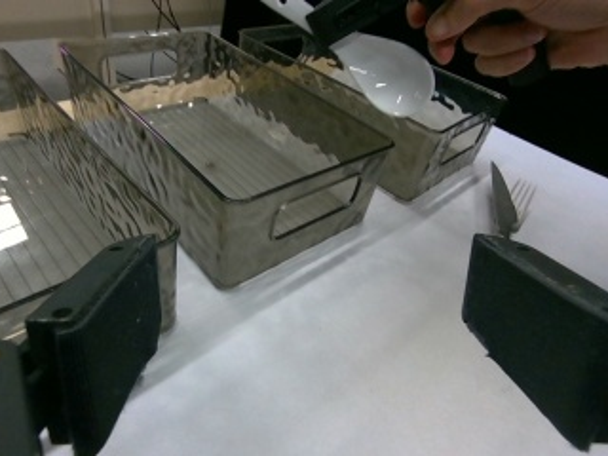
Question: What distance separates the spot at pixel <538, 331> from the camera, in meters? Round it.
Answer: The depth is 0.08 m.

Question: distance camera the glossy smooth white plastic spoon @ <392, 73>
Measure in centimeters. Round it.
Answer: The glossy smooth white plastic spoon @ <392, 73> sits about 27 cm away.

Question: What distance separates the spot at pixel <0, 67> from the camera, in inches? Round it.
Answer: Roughly 12 in.

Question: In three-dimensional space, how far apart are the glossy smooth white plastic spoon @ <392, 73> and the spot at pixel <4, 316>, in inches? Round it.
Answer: They're about 10 in apart.

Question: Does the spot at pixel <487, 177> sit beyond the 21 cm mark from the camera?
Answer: yes

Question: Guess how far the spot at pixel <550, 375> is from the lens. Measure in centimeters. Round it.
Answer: 8 cm.

